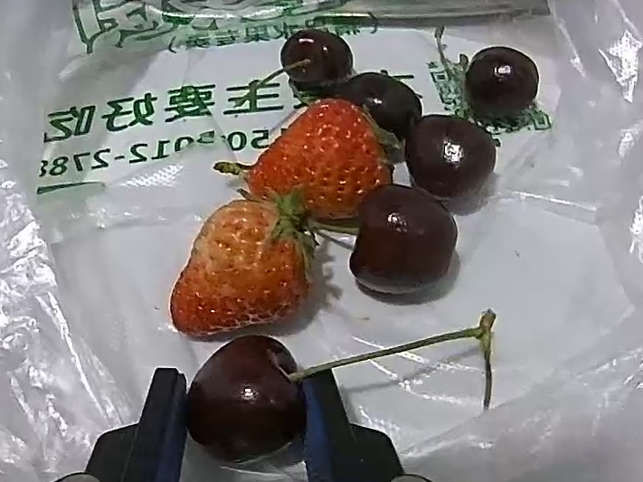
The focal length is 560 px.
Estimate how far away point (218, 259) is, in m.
0.131
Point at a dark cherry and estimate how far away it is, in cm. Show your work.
Pixel: (407, 235)
Endpoints: (395, 293), (415, 187)
Apparent size = sqrt((415 - 395)**2 + (293 - 187)**2) = 108 px
Real size ~ 2.7 cm
Depth = focal length * real size / apparent size = 560 * 2.7 / 108 = 14.0 cm
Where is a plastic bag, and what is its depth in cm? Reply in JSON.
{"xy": [24, 198], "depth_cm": 14.2}
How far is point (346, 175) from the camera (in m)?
0.146
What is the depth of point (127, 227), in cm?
17.5
